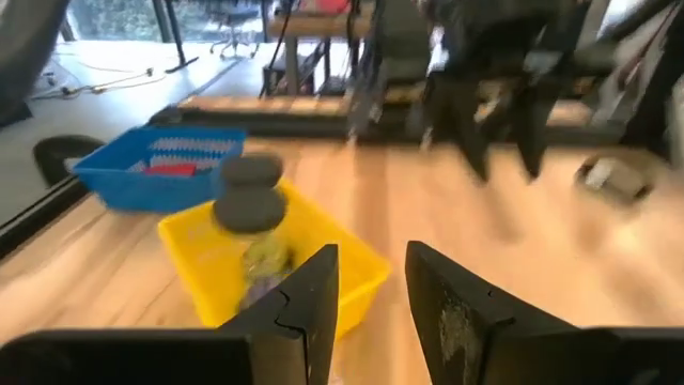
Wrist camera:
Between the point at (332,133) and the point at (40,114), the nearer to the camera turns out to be the point at (332,133).
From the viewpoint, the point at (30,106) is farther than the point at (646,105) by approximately 258 centimeters.
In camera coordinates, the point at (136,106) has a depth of 306 centimeters.
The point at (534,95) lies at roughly 26 centimeters from the camera.
